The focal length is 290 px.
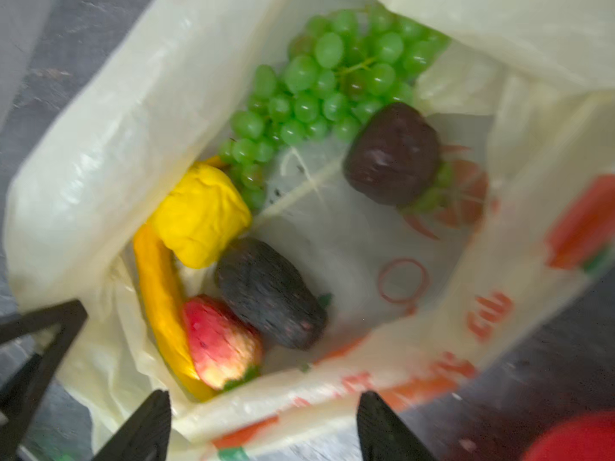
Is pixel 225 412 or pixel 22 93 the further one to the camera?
pixel 22 93

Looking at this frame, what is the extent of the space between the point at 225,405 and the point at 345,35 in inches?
9.47

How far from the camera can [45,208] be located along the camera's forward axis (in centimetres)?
13.1

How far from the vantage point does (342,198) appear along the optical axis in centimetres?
23.5

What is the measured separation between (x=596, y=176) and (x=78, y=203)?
22.7 centimetres

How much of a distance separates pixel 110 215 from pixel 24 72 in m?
0.320

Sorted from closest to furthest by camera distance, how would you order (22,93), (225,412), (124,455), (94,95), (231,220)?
(124,455)
(94,95)
(225,412)
(231,220)
(22,93)

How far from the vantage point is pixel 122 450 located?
0.197ft

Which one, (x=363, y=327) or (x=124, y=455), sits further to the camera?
(x=363, y=327)

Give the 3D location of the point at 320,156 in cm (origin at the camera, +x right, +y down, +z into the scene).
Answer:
(0.8, -5.6, 24.2)

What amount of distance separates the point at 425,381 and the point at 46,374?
20.1 centimetres

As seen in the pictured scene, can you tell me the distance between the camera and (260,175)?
0.226 m

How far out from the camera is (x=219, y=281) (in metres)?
0.190

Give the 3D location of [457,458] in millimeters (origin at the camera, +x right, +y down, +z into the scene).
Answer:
(96, 139, 201)

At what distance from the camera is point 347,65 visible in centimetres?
22.1

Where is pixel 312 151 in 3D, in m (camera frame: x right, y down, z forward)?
(0.001, -0.061, 0.244)

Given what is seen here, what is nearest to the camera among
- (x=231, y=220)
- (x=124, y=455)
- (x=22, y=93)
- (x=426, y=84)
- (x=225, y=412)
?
(x=124, y=455)

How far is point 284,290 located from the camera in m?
0.184

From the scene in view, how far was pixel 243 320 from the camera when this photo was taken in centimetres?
20.1

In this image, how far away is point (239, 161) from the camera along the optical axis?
0.707 feet

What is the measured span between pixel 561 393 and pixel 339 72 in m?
0.242

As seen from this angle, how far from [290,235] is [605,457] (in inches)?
7.70

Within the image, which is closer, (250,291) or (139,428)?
(139,428)
